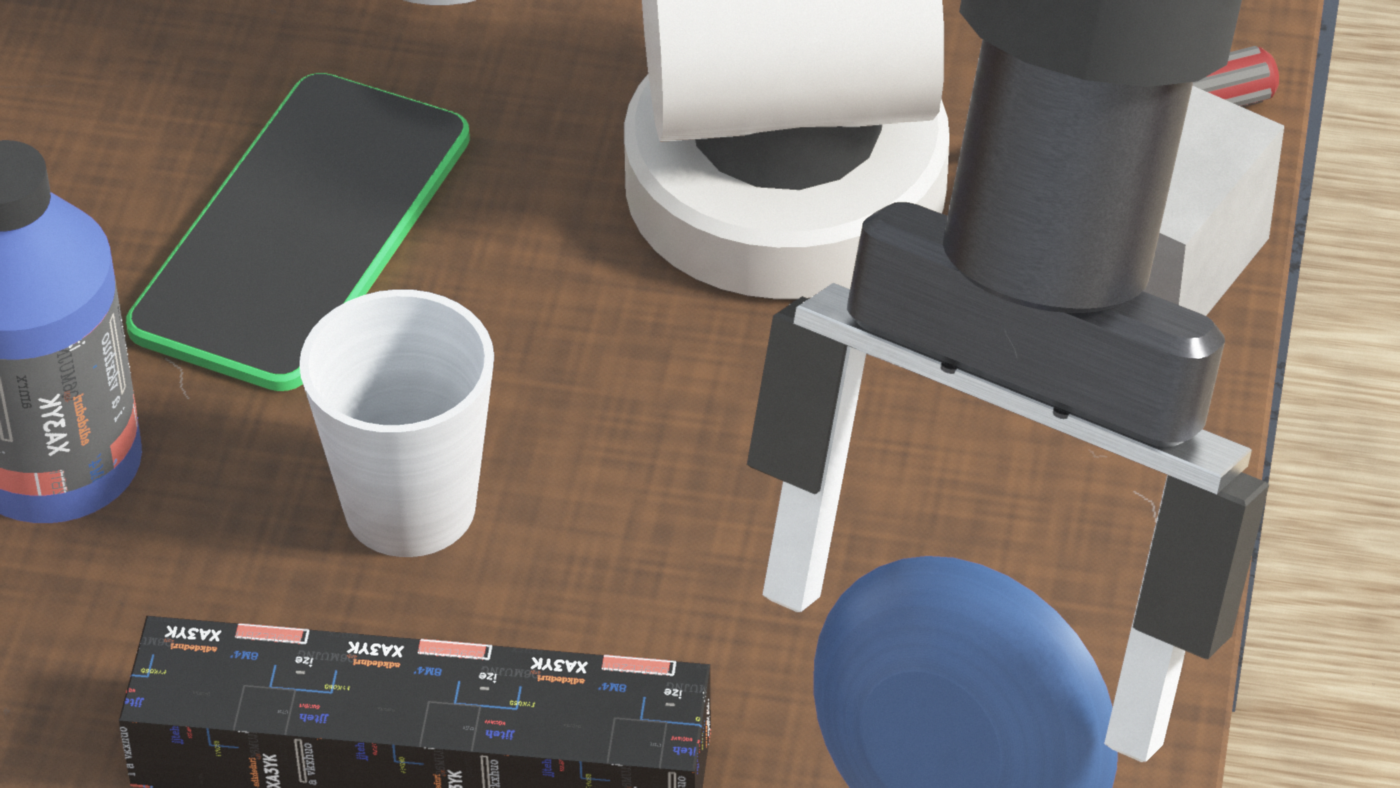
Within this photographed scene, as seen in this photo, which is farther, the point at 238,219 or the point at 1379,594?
the point at 1379,594

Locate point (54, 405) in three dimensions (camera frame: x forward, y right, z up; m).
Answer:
(1.400, -0.220, -0.004)

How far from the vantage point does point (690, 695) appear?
134.3 centimetres

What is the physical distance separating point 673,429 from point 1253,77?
0.274 metres

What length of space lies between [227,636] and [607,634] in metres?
0.133

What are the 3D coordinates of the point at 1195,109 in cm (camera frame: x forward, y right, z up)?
(149.6, 18.0, 10.4)

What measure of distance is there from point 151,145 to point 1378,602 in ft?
3.687

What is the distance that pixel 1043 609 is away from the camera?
1.135m

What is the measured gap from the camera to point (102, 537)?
143.9 centimetres

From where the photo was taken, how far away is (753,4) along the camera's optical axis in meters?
1.436

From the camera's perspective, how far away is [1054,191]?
1.046 metres

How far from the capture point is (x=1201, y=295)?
4.893 feet

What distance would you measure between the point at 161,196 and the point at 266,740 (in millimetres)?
291

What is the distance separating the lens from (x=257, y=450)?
1.466 metres

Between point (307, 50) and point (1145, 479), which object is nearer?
point (1145, 479)

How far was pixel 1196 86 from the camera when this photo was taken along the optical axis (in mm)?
1560

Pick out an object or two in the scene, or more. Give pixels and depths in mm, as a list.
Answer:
- box [403,713]: 1339 mm
